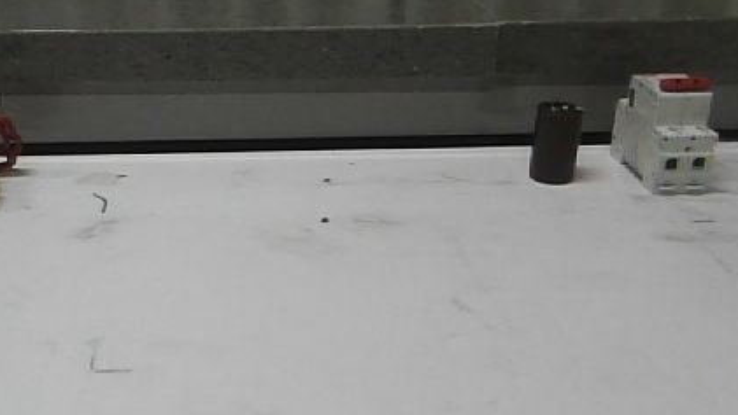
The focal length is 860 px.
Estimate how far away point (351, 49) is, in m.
0.62
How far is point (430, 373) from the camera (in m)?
0.40
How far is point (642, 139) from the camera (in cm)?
58.5
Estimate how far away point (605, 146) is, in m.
0.64
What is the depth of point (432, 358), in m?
0.41
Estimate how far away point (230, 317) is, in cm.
44.6
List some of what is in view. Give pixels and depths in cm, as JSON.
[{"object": "dark brown cylinder coupling", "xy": [554, 146], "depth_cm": 57.8}]
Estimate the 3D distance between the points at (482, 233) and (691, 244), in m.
0.12
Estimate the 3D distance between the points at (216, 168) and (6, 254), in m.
0.18
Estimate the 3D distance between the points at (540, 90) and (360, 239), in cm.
22.5
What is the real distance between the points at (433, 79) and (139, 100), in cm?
22.0
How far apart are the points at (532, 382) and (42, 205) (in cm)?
33.8
